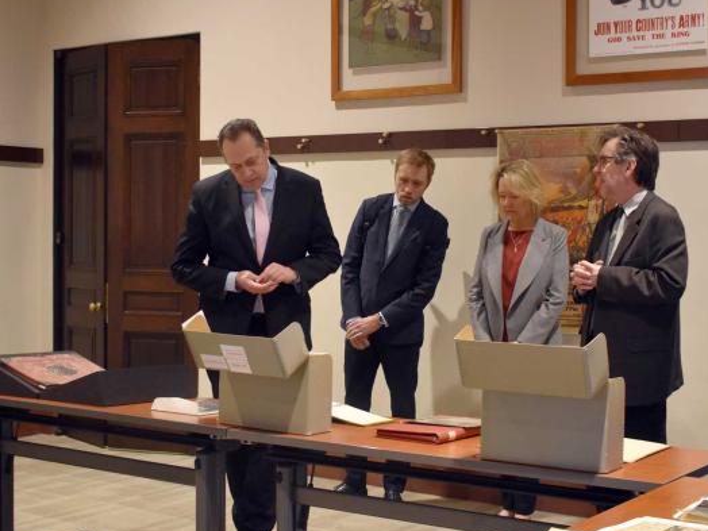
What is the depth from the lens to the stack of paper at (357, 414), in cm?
334.2
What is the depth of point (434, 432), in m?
3.07
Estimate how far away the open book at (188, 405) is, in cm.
349.0
